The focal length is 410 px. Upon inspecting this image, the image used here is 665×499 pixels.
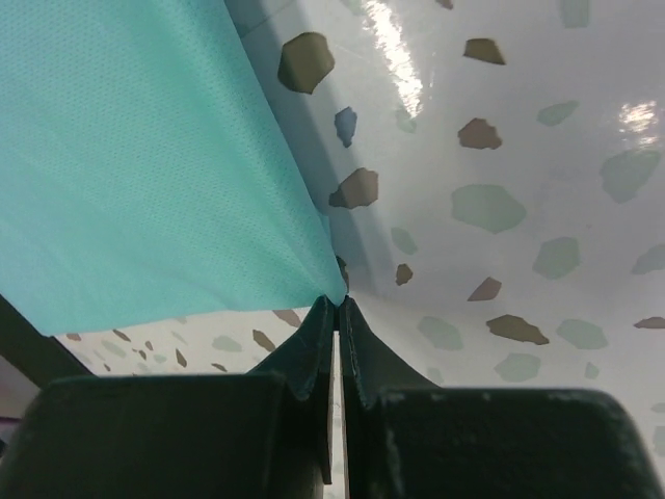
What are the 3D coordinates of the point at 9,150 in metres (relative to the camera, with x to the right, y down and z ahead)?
(-0.144, -0.046, 0.176)

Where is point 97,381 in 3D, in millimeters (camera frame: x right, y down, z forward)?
(-20, 11, 34)

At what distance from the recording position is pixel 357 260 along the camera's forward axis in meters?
0.150

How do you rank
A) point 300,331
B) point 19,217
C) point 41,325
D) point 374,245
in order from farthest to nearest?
point 41,325 → point 19,217 → point 374,245 → point 300,331

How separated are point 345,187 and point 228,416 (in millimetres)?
108

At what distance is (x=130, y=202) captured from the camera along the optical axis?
0.169m

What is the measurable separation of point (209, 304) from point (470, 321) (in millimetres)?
123

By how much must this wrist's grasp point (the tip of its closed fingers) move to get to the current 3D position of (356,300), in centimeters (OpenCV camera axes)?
(0.8, 0.0, 1.4)

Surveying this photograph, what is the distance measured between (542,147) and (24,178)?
0.214 meters

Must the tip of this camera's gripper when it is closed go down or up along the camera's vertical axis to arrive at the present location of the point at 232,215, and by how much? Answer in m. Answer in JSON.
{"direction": "up", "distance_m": 0.033}

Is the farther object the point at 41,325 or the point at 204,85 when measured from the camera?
the point at 41,325

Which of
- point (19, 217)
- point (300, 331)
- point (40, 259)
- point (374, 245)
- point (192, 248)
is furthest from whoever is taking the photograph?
point (40, 259)

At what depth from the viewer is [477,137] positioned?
0.108 metres

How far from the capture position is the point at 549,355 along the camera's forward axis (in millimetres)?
144

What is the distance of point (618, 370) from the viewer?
0.137 meters

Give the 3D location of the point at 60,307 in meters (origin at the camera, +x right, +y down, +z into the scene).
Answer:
(-0.179, 0.033, 0.259)

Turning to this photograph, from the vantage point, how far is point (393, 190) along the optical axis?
12.7 cm

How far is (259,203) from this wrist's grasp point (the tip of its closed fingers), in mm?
46

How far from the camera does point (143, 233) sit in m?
0.177

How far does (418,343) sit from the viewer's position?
166 millimetres

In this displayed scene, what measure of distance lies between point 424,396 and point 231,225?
5.19 inches

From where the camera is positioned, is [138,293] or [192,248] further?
[138,293]

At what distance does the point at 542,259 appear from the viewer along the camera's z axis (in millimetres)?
122

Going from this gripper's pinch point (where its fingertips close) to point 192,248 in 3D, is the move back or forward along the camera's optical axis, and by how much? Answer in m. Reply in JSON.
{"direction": "forward", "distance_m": 0.020}

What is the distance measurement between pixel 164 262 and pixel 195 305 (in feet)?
0.098

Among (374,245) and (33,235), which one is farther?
(33,235)

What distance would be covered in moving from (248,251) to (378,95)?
0.078m
